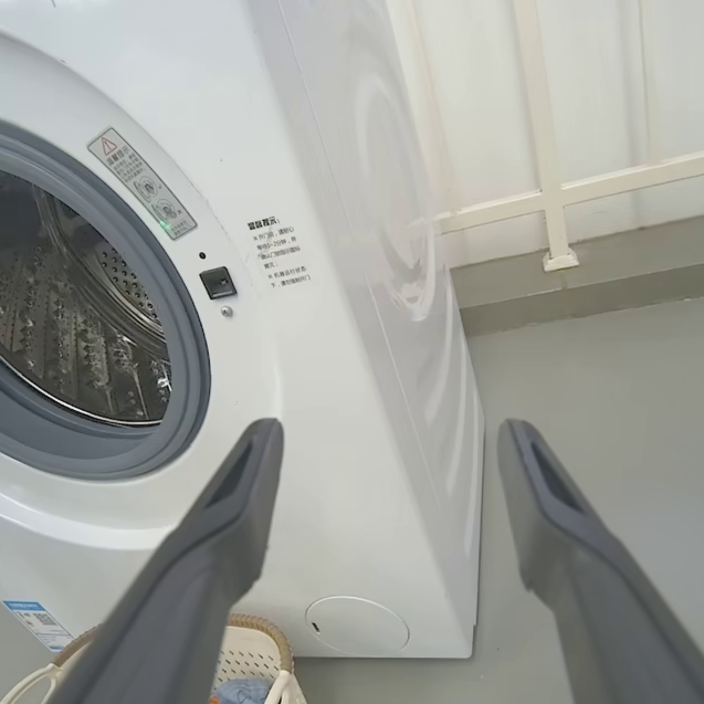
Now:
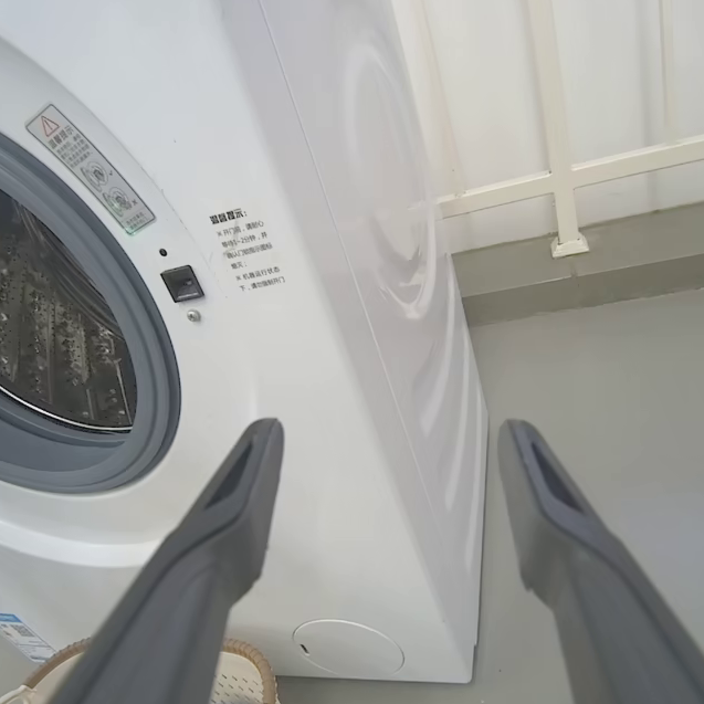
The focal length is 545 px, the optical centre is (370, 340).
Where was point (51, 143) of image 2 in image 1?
[109, 160]
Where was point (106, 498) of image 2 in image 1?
[133, 484]
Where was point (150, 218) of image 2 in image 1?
[193, 225]
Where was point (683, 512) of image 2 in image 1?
[667, 503]
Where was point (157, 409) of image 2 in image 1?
[189, 397]
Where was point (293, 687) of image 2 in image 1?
[303, 671]
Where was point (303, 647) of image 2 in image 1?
[315, 625]
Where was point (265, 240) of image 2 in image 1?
[294, 243]
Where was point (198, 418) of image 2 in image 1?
[226, 405]
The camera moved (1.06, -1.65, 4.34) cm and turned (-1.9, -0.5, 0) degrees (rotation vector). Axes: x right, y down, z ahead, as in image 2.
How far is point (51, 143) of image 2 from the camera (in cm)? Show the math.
In image 1: (109, 160)
Lens distortion: small
Corrected for the turn = (109, 160) rotated by (1.9, 0.5, 0) degrees = (112, 141)
Shift in x = 112 - 51 = 61 px
Pixels from centre = 112 - 370 = -258 px
Depth = (focal length * move right - pixels from centre * move ahead) / shift = (545 * 1.06 - (-258) * 4.34) / 61 = (577.7 - (-1119.72)) / 61 = 1697.42 / 61 = 27.8 cm
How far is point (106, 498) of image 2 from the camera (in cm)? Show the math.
In image 1: (133, 484)
Lens distortion: small
Corrected for the turn = (133, 484) rotated by (1.9, 0.5, 0) degrees = (141, 464)
Shift in x = 141 - 106 = 35 px
Pixels from centre = 141 - 370 = -229 px
Depth = (focal length * move right - pixels from centre * move ahead) / shift = (545 * 1.06 - (-229) * 4.34) / 35 = (577.7 - (-993.86)) / 35 = 1571.56 / 35 = 44.9 cm
